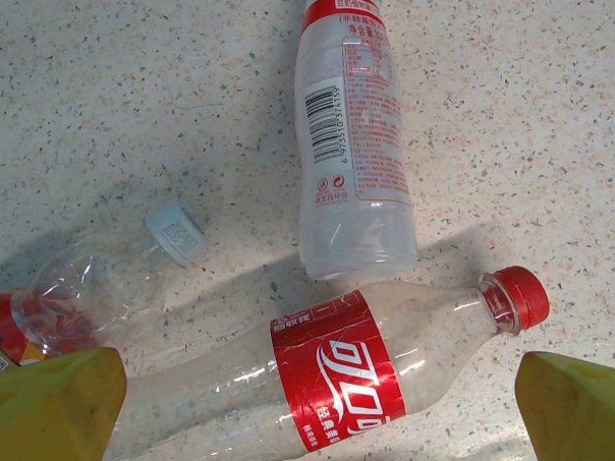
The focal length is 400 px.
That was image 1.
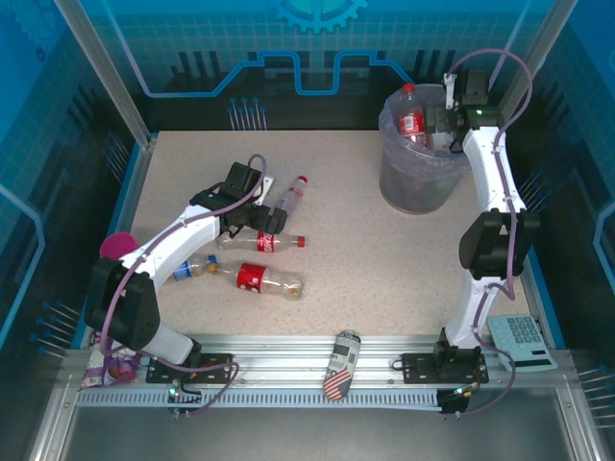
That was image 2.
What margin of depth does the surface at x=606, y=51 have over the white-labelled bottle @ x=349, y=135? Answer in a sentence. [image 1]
The surface at x=606, y=51 is farther by 0.061 m.
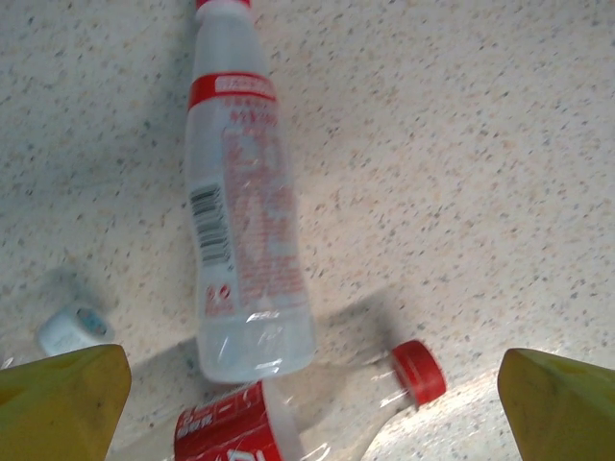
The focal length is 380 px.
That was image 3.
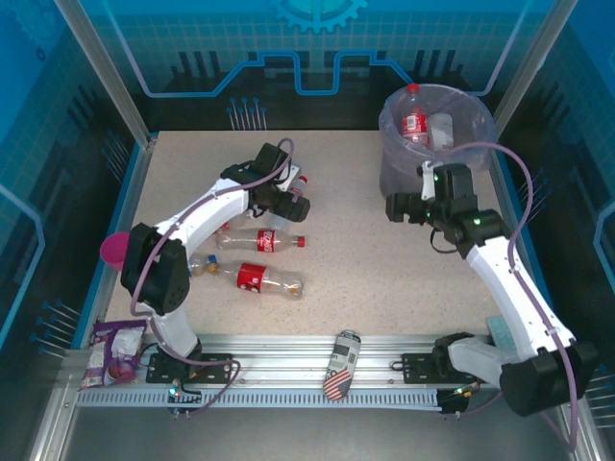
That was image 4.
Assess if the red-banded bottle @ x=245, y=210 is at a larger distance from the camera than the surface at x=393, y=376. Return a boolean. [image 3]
false
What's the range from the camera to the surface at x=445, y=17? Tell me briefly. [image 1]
Maybe 0.243 m.
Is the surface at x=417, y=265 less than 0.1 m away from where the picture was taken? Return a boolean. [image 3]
false
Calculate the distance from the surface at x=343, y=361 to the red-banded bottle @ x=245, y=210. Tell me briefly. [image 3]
Somewhere around 0.113 m.
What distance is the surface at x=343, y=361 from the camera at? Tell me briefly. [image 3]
Looks like 0.219 m.
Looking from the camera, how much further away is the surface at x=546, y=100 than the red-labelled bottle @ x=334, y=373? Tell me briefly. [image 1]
Roughly 0.075 m.
